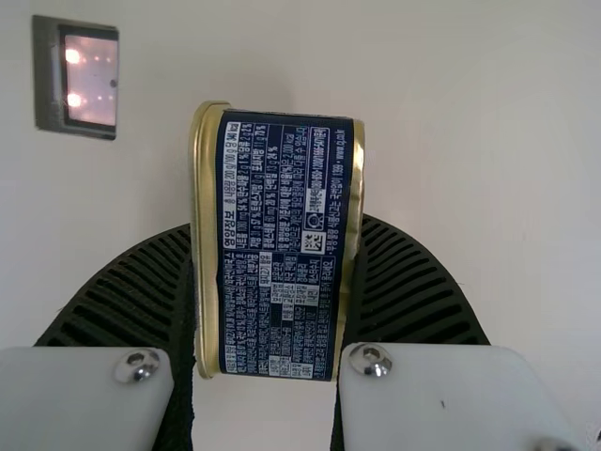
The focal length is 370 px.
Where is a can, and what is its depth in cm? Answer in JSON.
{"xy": [286, 244], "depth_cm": 10.5}
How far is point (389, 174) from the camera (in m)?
0.205
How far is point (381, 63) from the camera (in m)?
0.192
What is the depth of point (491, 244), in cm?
20.9
